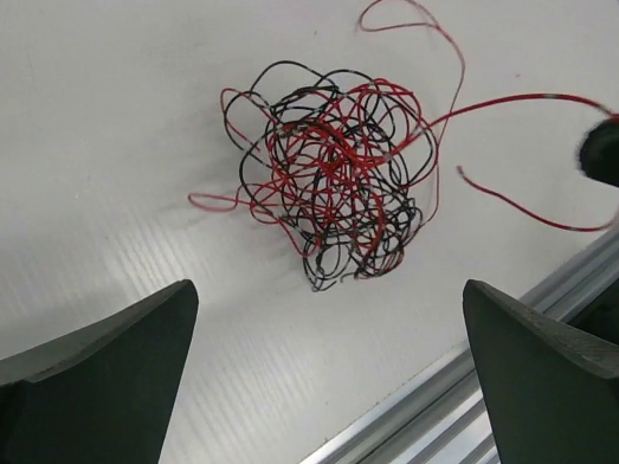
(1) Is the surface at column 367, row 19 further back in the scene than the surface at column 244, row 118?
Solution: Yes
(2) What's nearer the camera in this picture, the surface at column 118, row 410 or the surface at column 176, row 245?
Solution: surface at column 118, row 410
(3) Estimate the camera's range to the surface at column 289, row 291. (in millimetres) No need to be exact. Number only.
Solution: 301
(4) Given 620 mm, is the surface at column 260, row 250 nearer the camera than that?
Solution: Yes
